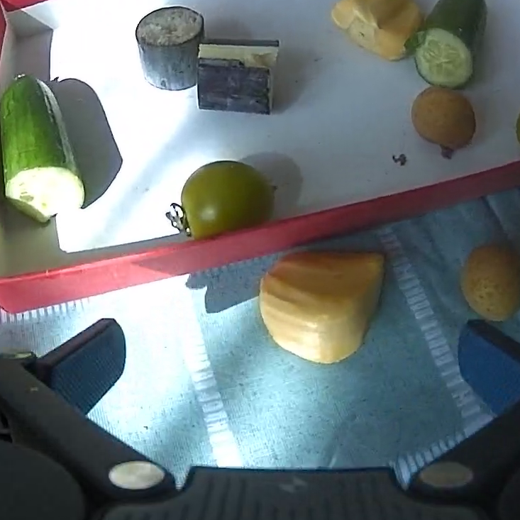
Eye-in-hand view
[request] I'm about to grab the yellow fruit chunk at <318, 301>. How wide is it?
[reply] Around 4.2 centimetres, I'd say.
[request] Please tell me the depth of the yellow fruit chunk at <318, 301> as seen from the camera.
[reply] I'd estimate 18.0 centimetres.
